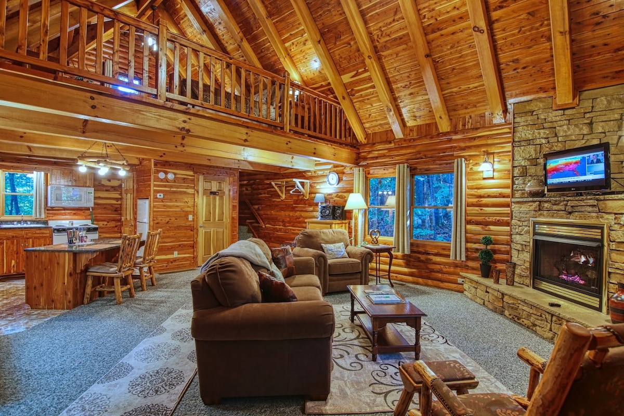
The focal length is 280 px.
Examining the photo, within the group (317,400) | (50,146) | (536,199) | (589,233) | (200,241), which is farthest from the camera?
(200,241)

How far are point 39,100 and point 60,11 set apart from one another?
1.70m

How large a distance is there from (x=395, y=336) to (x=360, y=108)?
4.41 metres

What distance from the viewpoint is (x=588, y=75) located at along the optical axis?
3609 millimetres

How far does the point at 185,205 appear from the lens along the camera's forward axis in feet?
20.7

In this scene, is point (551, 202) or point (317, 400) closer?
point (317, 400)

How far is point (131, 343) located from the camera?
112 inches

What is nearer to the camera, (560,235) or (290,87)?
(560,235)

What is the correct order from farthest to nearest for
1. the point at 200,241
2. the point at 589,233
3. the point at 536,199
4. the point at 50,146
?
1. the point at 200,241
2. the point at 50,146
3. the point at 536,199
4. the point at 589,233

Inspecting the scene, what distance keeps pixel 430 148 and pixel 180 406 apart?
17.0 feet

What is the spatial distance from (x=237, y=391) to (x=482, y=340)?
2.55 m

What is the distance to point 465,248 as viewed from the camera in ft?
15.9

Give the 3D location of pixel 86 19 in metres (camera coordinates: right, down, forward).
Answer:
(-2.38, -1.99, 3.01)

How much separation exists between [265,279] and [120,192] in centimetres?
635

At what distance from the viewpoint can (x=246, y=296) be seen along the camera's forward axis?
2.06 metres

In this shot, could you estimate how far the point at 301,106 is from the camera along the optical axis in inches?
231

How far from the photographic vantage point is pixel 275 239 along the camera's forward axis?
26.1 ft

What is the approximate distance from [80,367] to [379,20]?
5.57 metres

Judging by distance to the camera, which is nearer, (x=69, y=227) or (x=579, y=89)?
(x=579, y=89)

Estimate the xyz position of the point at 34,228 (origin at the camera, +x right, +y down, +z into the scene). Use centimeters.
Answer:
(-541, 39, 554)

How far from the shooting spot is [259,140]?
4.51m

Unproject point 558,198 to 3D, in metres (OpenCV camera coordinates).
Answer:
(3.11, -0.12, 3.60)

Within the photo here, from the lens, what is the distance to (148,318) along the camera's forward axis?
11.6 feet
